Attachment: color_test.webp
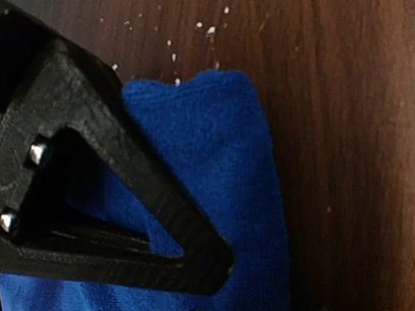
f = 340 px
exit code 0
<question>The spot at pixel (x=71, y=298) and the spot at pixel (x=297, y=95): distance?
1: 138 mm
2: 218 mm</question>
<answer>1</answer>
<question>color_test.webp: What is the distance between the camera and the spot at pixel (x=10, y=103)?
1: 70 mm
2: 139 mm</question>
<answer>1</answer>
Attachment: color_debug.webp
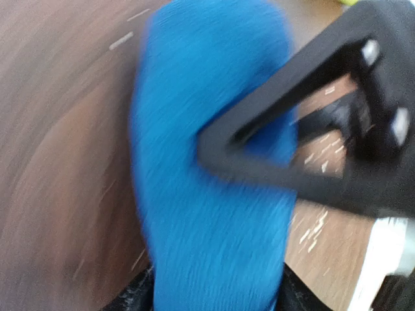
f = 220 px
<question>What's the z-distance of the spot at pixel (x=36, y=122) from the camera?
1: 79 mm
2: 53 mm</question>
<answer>1</answer>
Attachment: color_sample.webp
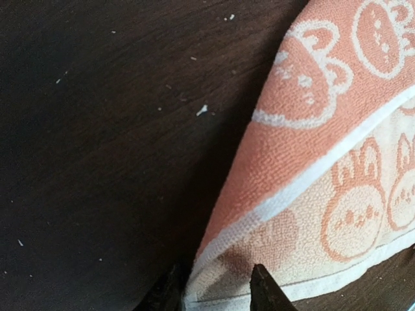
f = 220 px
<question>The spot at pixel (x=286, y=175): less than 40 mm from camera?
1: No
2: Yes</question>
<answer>1</answer>
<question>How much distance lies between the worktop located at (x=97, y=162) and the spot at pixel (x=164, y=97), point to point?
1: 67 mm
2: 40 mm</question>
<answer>2</answer>
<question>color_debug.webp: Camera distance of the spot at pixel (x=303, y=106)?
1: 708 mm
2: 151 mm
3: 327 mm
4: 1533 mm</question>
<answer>2</answer>
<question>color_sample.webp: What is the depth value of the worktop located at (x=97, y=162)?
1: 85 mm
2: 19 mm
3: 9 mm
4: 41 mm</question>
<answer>1</answer>
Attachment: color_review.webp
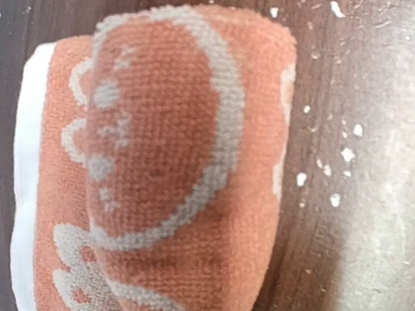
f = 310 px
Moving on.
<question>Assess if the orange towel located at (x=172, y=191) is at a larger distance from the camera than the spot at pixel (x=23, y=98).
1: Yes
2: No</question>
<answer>2</answer>
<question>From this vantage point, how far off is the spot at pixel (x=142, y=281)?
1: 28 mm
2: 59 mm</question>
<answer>2</answer>
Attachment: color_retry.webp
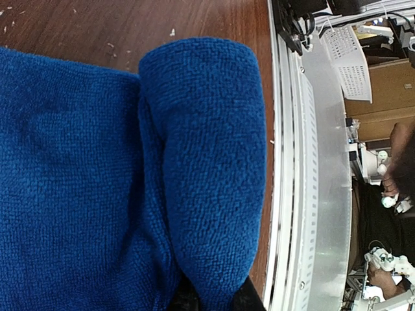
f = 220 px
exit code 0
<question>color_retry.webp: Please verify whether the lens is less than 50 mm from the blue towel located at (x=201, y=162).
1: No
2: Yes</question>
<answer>1</answer>
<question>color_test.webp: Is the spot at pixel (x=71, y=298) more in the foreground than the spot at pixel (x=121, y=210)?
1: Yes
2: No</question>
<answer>2</answer>
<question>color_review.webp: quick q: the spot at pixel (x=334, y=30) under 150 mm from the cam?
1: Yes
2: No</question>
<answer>1</answer>
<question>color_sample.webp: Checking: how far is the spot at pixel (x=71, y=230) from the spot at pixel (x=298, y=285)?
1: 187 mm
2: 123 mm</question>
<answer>2</answer>
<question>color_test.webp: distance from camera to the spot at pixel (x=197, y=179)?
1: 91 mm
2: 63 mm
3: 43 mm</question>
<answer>1</answer>
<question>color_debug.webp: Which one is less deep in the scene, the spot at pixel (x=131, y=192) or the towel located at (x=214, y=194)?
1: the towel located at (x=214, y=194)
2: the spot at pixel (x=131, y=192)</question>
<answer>1</answer>
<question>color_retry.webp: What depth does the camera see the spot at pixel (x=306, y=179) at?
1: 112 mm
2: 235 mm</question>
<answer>2</answer>
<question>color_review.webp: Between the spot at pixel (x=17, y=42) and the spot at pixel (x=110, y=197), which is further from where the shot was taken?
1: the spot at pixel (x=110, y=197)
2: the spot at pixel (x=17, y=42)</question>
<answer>2</answer>
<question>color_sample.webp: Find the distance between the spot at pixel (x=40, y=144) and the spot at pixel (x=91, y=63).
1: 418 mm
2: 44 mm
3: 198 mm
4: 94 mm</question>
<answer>2</answer>
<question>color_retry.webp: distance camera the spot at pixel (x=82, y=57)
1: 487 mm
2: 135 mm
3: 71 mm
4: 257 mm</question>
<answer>3</answer>
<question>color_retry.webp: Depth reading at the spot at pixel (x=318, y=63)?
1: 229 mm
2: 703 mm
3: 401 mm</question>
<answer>3</answer>
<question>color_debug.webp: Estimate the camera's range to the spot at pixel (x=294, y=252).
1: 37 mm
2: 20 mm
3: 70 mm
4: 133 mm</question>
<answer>4</answer>
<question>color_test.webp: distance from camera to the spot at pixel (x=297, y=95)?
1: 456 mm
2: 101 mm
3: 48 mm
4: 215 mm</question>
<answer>2</answer>
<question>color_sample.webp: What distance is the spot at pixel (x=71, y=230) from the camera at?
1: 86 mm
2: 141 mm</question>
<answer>1</answer>
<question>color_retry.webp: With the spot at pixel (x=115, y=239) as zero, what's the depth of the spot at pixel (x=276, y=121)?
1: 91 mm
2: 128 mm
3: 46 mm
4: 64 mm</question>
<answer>2</answer>
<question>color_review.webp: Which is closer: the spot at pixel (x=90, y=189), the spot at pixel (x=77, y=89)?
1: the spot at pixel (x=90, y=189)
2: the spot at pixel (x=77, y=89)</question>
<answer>1</answer>
